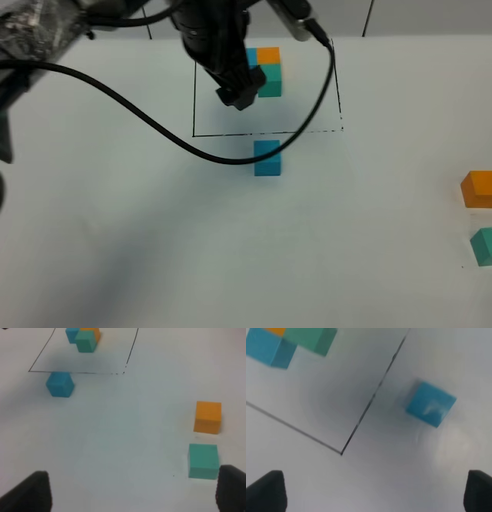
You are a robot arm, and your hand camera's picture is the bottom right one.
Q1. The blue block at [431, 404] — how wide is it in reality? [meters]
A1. About 0.042 m.

